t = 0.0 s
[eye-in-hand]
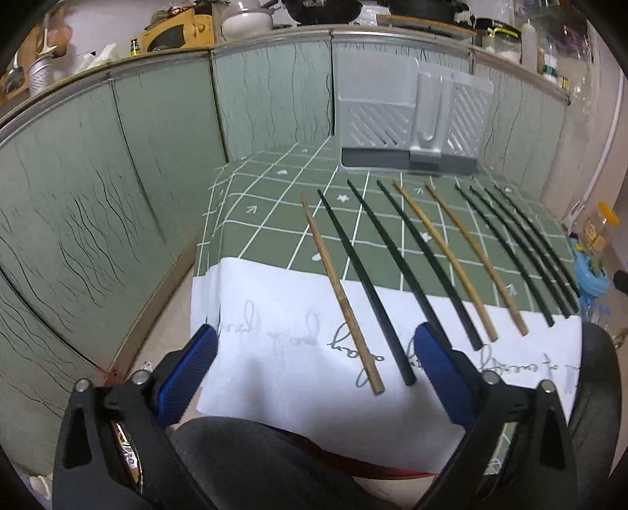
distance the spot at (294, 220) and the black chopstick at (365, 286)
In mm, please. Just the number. 110
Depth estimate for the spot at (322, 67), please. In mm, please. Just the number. 587
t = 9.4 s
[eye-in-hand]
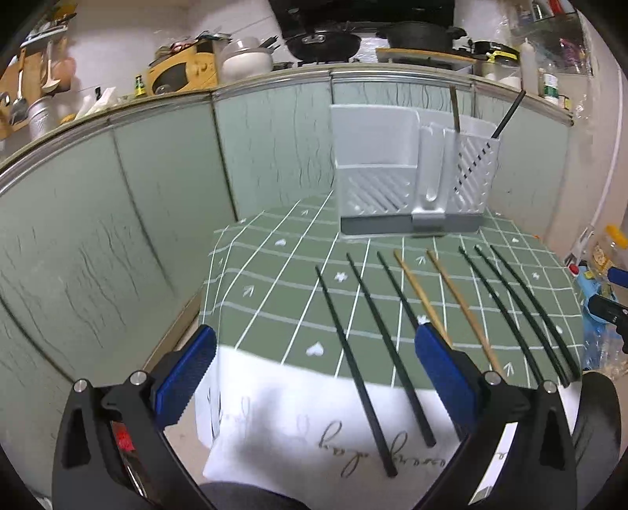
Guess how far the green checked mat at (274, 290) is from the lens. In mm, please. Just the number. 272
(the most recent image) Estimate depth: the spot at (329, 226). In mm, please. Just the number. 375
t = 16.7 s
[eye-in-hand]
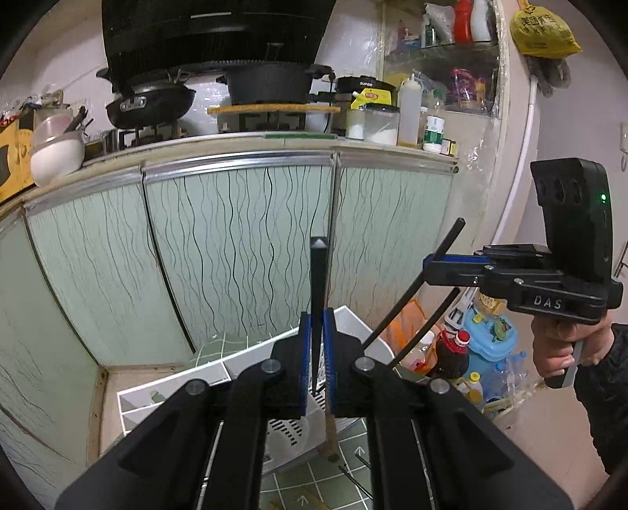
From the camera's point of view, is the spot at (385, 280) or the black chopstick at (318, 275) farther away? spot at (385, 280)
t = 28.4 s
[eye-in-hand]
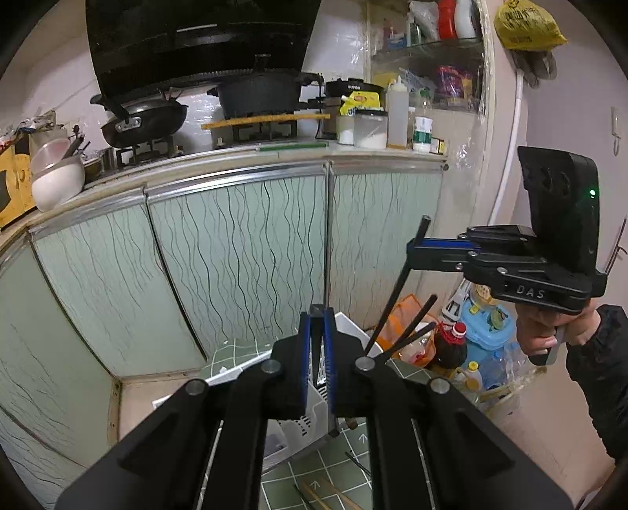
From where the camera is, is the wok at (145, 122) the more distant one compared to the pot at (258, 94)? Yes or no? no
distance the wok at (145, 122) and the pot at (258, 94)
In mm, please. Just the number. 356
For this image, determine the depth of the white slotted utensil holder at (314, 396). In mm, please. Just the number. 215
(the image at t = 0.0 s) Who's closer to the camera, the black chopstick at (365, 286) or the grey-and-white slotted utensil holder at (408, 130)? black chopstick
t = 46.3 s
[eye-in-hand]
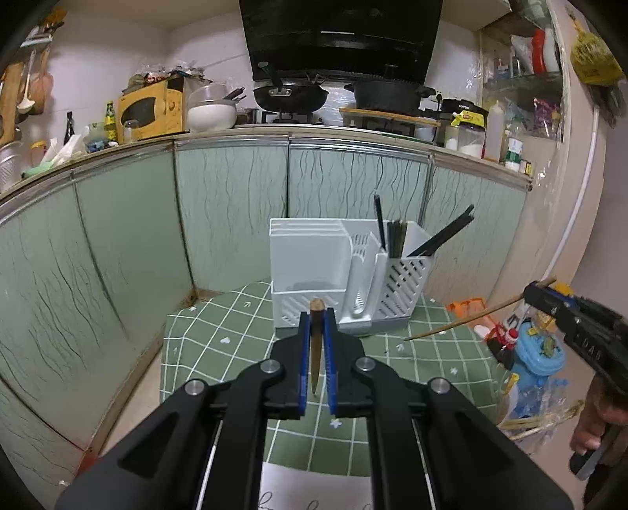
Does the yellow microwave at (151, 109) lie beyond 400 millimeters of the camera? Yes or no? yes
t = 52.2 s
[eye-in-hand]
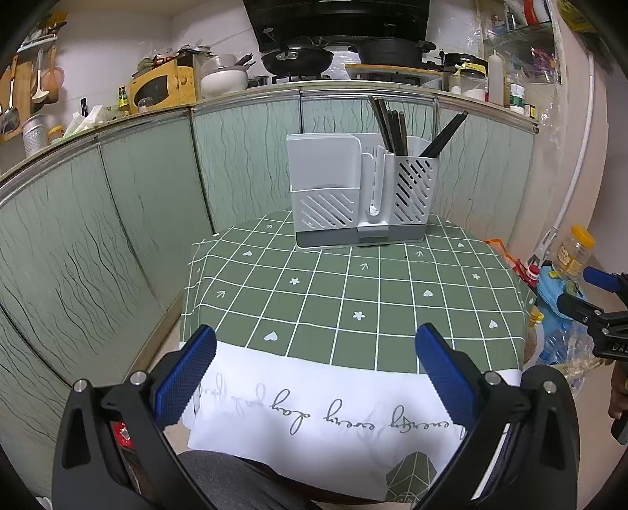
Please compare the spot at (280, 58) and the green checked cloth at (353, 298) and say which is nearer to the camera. green checked cloth at (353, 298)
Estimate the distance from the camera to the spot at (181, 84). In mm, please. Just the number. 792
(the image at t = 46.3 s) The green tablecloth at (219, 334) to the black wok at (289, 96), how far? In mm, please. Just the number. 845
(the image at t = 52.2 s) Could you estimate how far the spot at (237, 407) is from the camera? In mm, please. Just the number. 200
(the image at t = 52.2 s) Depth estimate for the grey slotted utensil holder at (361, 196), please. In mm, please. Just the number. 362
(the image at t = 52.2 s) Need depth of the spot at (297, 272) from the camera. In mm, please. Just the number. 365
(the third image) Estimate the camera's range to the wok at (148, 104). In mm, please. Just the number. 447
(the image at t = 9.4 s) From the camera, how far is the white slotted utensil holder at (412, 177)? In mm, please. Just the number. 278
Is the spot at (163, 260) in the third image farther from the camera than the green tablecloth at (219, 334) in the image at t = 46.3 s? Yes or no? yes
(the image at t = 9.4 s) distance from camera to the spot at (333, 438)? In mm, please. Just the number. 140
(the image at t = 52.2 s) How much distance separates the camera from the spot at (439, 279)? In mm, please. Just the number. 337
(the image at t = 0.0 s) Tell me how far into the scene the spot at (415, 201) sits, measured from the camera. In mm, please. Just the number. 277
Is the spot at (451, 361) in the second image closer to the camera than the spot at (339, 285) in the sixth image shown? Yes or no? yes
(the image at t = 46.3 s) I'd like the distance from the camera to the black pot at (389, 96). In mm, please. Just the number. 741
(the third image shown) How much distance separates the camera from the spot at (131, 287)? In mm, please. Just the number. 515
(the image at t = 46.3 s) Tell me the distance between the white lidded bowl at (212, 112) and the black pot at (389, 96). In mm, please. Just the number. 653
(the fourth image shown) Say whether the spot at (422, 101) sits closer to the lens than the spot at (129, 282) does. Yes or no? no
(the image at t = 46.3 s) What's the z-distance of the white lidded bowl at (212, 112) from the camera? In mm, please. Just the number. 650
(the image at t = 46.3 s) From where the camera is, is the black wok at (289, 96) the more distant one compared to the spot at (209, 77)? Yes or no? no
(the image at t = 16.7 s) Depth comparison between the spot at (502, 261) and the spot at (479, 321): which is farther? spot at (479, 321)
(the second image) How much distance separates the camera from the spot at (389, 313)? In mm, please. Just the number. 233
